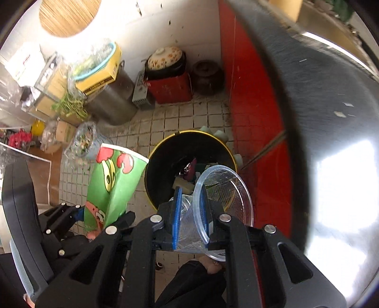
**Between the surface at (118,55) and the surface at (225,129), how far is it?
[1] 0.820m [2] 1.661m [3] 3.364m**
1

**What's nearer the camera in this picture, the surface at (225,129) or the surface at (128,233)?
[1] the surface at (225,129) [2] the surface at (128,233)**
2

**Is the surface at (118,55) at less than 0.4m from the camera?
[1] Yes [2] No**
2

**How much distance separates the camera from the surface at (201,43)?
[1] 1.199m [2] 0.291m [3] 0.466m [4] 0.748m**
4

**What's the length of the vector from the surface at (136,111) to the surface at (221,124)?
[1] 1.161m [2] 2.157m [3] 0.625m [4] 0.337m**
3

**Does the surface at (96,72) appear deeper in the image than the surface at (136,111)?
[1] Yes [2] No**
2

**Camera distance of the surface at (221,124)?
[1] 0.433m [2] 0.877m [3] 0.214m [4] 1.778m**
2

